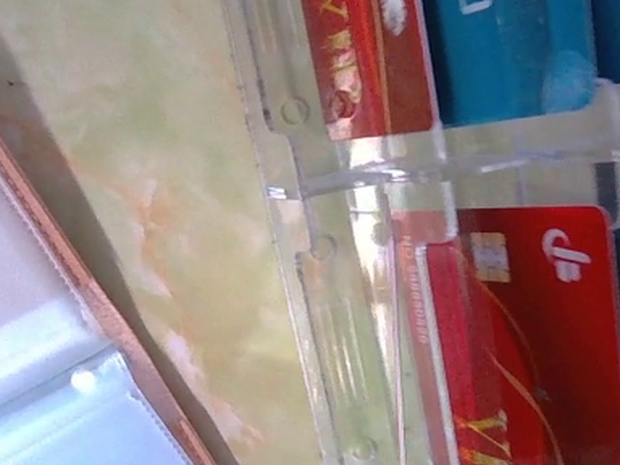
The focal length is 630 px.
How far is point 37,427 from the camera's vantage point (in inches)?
6.33

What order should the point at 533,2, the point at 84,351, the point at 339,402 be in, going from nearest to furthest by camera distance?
1. the point at 533,2
2. the point at 84,351
3. the point at 339,402

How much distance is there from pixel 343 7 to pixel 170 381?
105 millimetres

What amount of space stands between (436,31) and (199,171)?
0.238 ft

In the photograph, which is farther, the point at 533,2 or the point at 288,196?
the point at 288,196

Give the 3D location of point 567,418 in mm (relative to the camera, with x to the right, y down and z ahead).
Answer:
(53, 39, 122)

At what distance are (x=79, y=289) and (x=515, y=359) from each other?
0.10 m

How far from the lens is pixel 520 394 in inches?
5.14

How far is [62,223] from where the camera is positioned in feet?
0.54

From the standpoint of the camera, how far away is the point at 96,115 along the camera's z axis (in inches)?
6.35

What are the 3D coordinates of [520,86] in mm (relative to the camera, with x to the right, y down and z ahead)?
(38, -26, 111)

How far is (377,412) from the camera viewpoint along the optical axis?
183 millimetres

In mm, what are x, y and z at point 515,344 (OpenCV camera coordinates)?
(43, 24, 128)

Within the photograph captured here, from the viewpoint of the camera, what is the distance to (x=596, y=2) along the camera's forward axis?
0.10 meters

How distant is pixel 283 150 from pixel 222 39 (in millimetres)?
31

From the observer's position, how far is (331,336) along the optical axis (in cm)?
17.8

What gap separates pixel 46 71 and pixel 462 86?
9.9 cm

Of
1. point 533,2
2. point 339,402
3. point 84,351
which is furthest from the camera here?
point 339,402

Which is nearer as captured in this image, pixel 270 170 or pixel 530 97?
pixel 530 97

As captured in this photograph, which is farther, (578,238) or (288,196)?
(288,196)

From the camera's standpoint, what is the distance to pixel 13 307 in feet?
0.50

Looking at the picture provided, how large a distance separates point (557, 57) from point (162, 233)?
0.10 m

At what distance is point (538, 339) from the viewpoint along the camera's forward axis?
0.12 m
